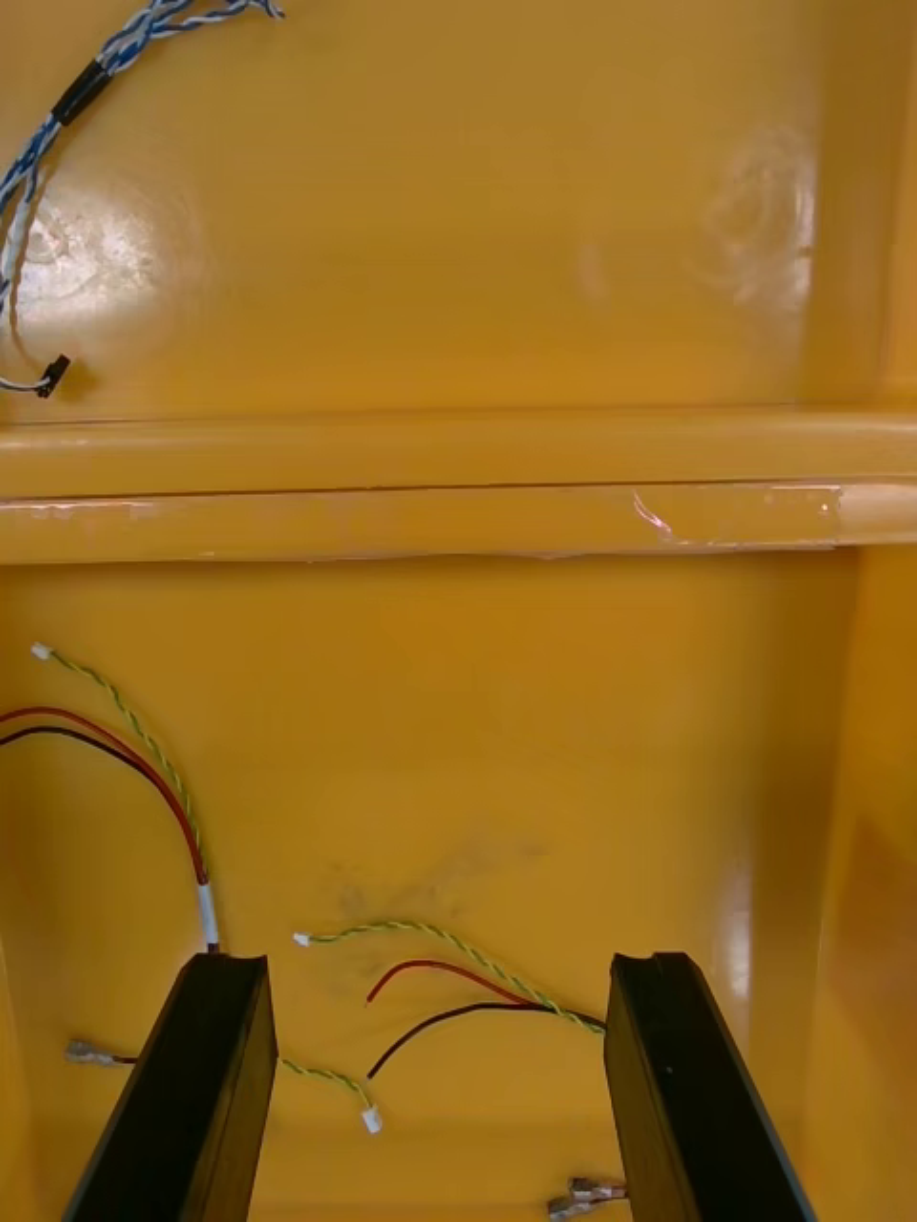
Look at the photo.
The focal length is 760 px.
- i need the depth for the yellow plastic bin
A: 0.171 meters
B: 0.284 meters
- A
